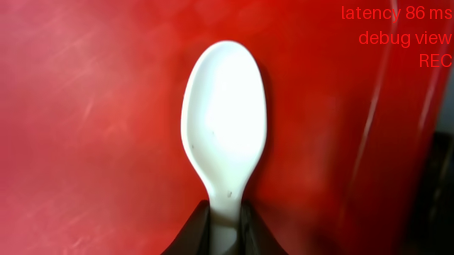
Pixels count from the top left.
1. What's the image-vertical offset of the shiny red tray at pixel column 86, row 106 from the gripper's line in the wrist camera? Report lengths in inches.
Up 1.5 in
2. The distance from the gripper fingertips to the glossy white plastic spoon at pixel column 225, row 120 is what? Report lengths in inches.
1.5 in
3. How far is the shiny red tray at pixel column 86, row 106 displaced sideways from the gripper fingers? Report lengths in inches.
Left 2.3 in
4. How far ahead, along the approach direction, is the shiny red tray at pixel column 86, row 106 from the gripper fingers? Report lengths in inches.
0.7 in
